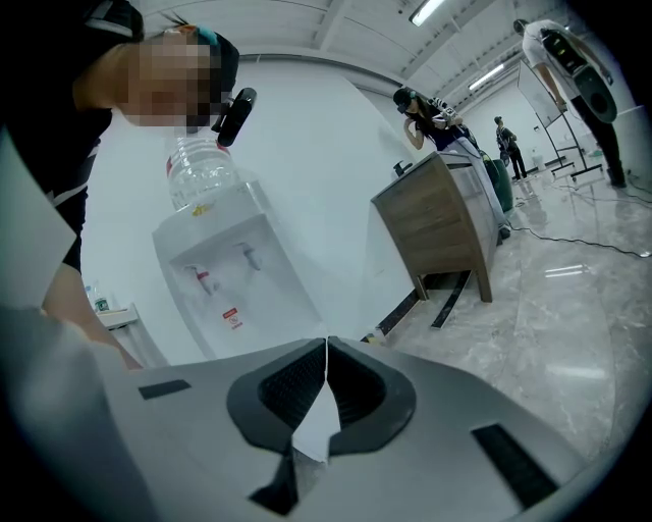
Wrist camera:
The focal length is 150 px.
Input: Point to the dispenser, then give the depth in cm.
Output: (229,276), 31.4 cm
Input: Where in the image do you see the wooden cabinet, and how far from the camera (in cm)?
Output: (438,219), 61.7 cm
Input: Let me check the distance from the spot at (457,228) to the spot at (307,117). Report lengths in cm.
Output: Around 111.4 cm.
